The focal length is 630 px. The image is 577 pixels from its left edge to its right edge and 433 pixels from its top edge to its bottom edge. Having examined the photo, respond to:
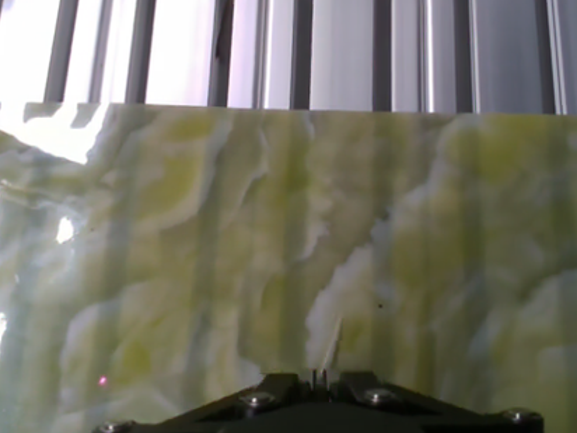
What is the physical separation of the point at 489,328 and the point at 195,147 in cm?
15.6

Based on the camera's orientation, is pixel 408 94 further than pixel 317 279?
Yes

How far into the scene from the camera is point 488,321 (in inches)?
10.53

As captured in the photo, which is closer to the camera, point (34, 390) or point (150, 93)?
point (34, 390)

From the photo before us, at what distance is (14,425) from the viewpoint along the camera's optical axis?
276mm

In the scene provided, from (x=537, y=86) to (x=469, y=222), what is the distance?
77 millimetres

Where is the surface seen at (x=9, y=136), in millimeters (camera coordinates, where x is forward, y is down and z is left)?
(312, -38, 133)

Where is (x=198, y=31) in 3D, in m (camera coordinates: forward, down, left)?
(0.321, -0.093, 0.045)

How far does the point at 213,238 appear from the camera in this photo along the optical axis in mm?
289

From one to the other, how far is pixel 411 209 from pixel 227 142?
0.092 m

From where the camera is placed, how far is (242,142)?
30.0cm

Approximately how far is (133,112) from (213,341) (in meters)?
0.116

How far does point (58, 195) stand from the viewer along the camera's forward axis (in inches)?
11.86

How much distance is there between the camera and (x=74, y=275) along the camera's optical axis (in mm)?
290

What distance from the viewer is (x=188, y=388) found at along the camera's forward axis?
27.3 centimetres

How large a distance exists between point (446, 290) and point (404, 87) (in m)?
0.100

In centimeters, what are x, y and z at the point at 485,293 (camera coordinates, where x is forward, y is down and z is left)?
(27.1, 3.3, -8.5)

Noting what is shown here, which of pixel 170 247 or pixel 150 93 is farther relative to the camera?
pixel 150 93

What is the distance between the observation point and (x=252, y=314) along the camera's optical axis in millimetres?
278

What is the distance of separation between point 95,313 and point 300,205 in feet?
0.332

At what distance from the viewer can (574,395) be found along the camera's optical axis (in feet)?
0.841
